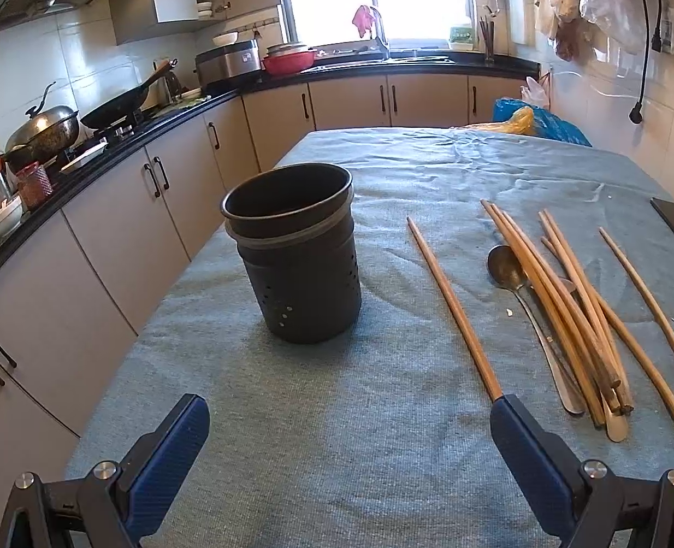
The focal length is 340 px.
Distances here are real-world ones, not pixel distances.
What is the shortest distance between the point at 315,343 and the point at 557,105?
1370mm

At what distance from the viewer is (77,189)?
68.2 centimetres

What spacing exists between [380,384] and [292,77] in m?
1.599

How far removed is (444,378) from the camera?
19.3 cm

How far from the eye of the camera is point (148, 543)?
0.120m

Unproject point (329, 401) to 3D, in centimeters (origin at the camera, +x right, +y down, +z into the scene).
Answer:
(-0.5, 7.6, 19.1)

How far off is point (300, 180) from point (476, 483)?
21.8 centimetres

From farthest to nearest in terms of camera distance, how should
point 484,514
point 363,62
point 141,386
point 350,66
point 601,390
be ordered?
point 363,62, point 350,66, point 141,386, point 601,390, point 484,514

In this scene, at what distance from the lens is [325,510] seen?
0.136 meters

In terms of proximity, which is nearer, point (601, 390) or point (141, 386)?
point (601, 390)

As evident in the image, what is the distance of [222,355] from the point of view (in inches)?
9.01

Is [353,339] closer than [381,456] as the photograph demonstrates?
No

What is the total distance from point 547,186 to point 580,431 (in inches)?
13.90

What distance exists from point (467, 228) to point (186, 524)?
0.337 m

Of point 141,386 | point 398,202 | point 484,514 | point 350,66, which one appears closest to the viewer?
point 484,514

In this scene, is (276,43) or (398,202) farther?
(276,43)

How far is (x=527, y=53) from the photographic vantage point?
1186 mm

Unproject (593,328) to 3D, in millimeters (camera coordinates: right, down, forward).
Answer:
(189, 36, 192)

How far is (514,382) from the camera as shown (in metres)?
0.181

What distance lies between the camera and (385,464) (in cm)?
15.3

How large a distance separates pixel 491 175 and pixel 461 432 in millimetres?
372

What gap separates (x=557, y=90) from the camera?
961 mm

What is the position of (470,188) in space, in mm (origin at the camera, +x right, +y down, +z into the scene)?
(165, -109, 387)
